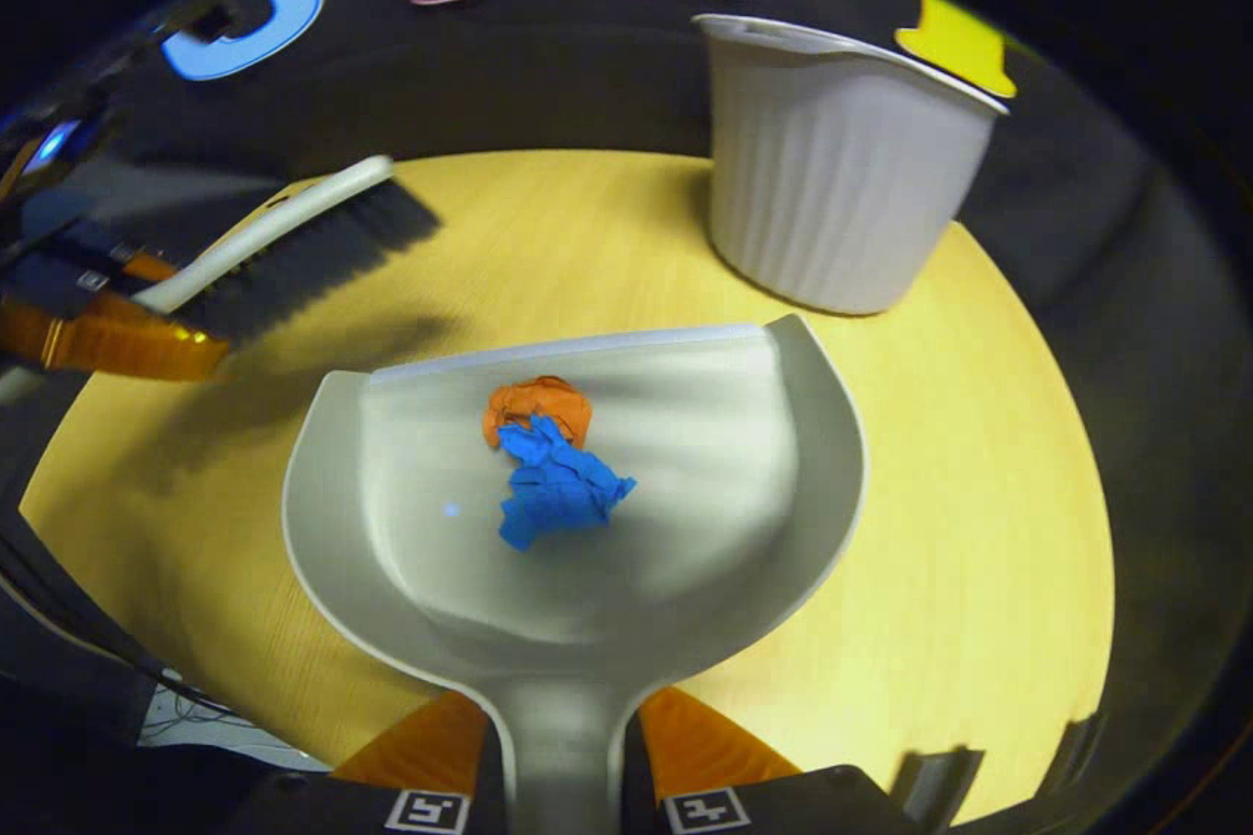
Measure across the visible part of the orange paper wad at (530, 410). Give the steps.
Real span ≈ 4.3 cm
Endpoints: (485, 410), (592, 412)
Span in pixels = √((592 - 485)² + (412 - 410)²) = 107 px
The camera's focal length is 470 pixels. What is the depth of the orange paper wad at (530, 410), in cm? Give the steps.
Depth = focal length · real span / span in pixels = 470 · 4.3 / 107 = 18.9 cm
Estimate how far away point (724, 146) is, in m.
0.199
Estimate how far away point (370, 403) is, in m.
0.198
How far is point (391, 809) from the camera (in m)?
0.060
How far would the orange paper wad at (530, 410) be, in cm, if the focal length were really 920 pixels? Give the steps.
Depth = focal length · real span / span in pixels = 920 · 4.3 / 107 = 37.0 cm
